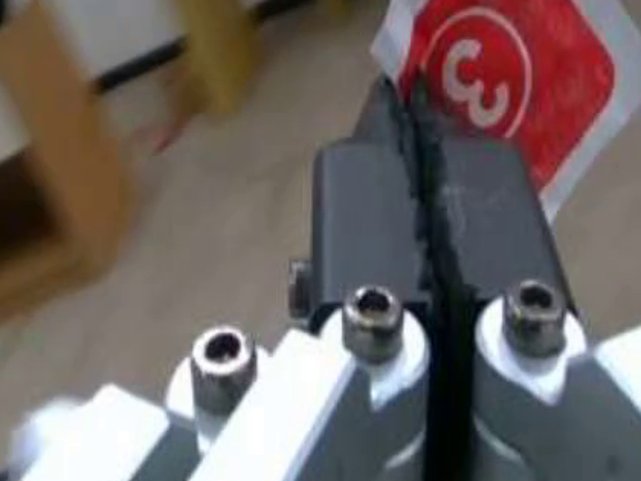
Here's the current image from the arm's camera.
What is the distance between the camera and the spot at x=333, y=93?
Approx. 1.69m.
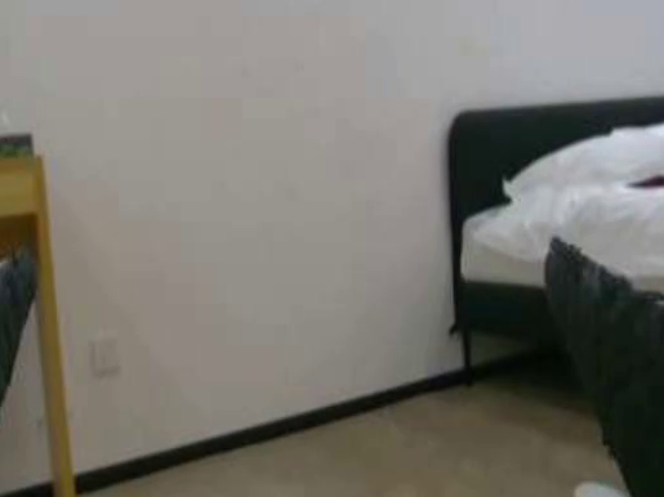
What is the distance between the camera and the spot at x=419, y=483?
Approx. 1.77m.
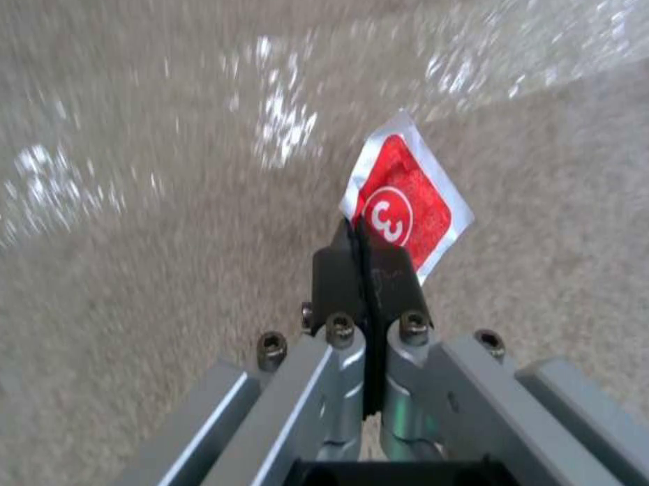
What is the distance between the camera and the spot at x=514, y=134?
Approx. 0.20m.
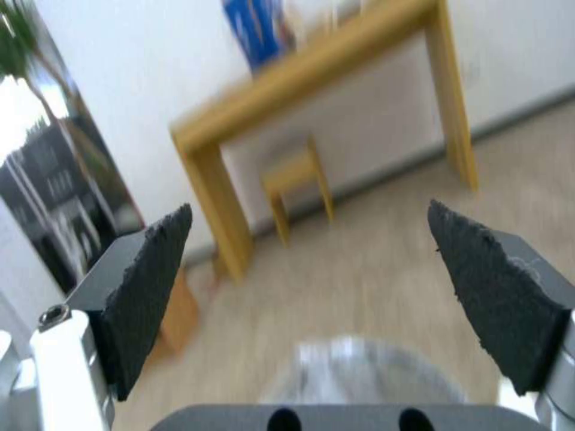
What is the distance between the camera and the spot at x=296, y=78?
Approx. 1.34m.
